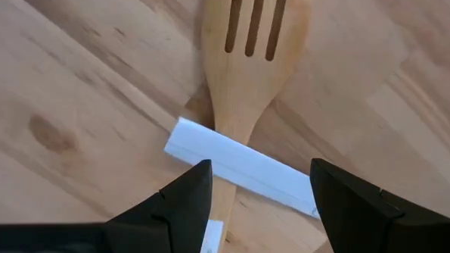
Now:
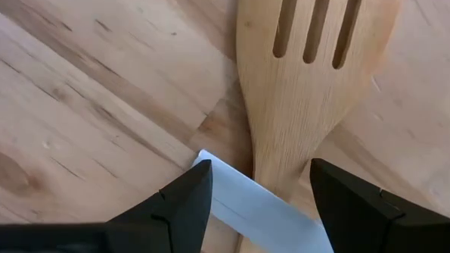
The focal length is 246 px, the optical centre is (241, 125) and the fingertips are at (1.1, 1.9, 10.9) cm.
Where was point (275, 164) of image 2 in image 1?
[229, 127]
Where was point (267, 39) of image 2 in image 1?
[221, 40]
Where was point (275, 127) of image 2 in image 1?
[228, 101]
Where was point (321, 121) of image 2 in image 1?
[259, 97]
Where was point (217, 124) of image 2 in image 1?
[195, 101]
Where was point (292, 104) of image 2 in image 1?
[239, 85]
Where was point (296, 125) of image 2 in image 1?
[243, 100]
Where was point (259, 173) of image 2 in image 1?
[218, 130]
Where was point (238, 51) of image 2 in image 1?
[203, 48]
